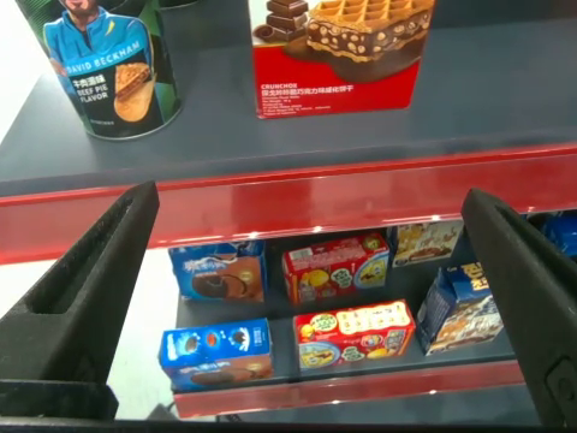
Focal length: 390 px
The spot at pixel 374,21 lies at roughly 203 mm from the camera.
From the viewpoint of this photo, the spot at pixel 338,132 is 237 mm away.
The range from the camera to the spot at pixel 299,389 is 525 mm.
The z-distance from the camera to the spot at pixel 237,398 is 526 mm.
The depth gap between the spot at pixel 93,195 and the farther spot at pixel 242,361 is 256 mm.
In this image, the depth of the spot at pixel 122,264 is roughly 97 mm.
